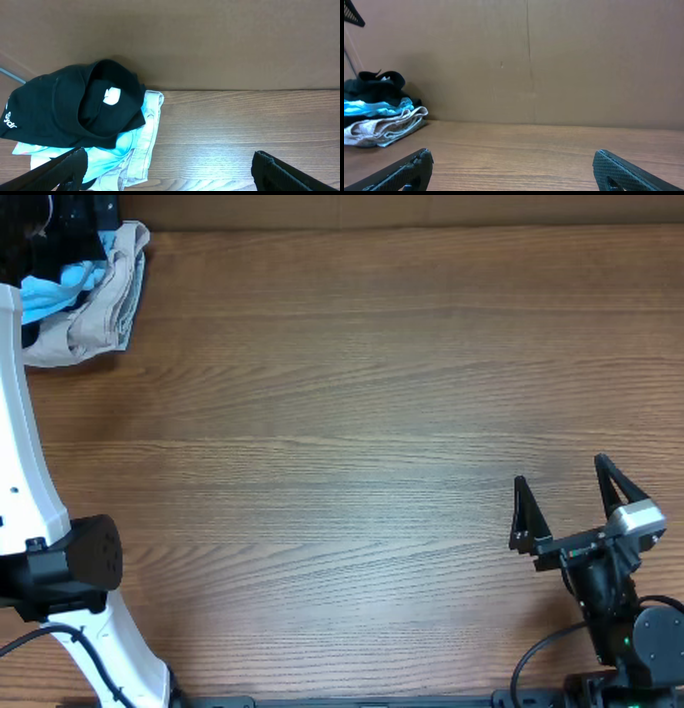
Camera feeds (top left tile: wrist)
distance left right from fingers to the white tag at (110, 95)? left by 10.2 cm
Quick one: lateral offset from the jaws to the beige garment at (150, 127)? left by 4.8 cm
Left or right: which way must the jaws travel to line up with the black shirt at (63, 106)? left
Would the gripper have to move left or right to meet the light blue garment at (114, 151)? left
how far till the fingertips are even with the white tag at (110, 95) 19.6 cm
What advance is still needed to bring the fingertips level with the black shirt at (63, 106)? 16.4 cm
How far ahead of your fingertips is the beige garment at (150, 127), counting only the way the gripper faces? 26.4 cm
